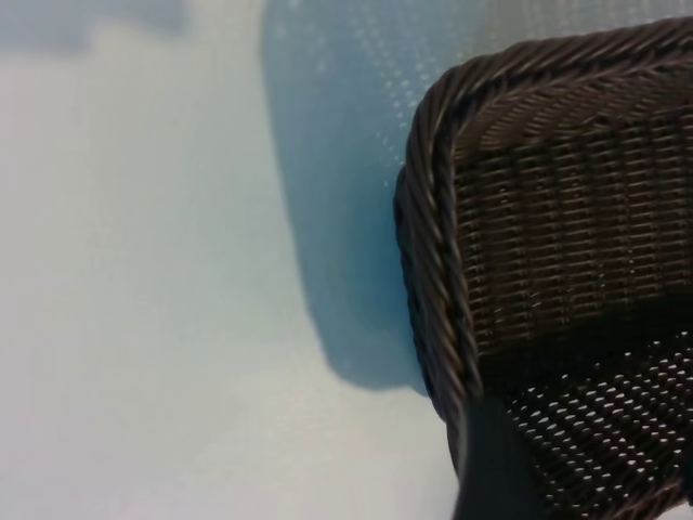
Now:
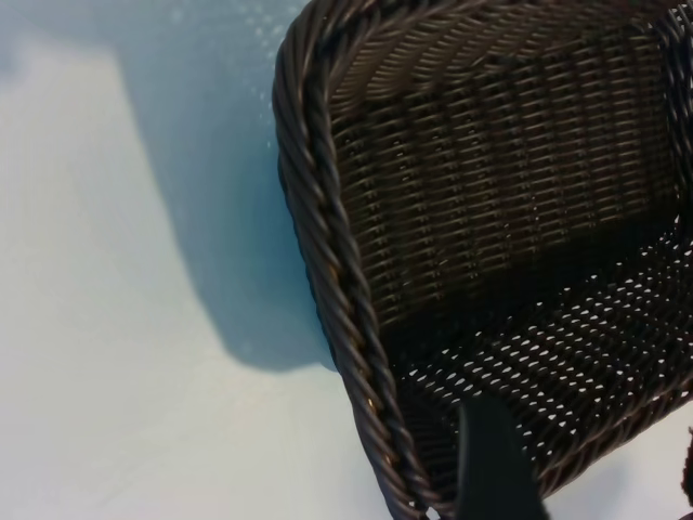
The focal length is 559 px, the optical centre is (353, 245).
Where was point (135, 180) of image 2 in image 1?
[272, 207]
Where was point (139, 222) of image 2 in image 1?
[270, 243]
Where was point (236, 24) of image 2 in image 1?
[370, 77]
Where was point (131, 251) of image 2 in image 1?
[261, 268]
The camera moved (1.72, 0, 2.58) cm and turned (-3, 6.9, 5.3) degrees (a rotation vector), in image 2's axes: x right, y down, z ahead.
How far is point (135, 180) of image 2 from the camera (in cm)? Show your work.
Same point in image 1: (272, 207)
Lens distortion: small
Without the rotation = (272, 207) rotated by (3, -6.9, -5.3) degrees = (197, 187)
Shift in x = 197 - 135 = 62 px
Pixels from centre = 197 - 353 = -156 px
Depth = (focal length * move right - pixels from centre * move ahead) / shift = (559 * 1.72 - (-156) * 2.58) / 62 = (961.48 - (-402.48)) / 62 = 1363.96 / 62 = 22.0 cm
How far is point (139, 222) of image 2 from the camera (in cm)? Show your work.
Same point in image 1: (270, 243)
Lens distortion: small
Without the rotation = (270, 243) rotated by (3, -6.9, -5.3) degrees = (198, 224)
Shift in x = 198 - 139 = 59 px
Pixels from centre = 198 - 353 = -155 px
Depth = (focal length * move right - pixels from centre * move ahead) / shift = (559 * 1.72 - (-155) * 2.58) / 59 = (961.48 - (-399.9)) / 59 = 1361.38 / 59 = 23.1 cm
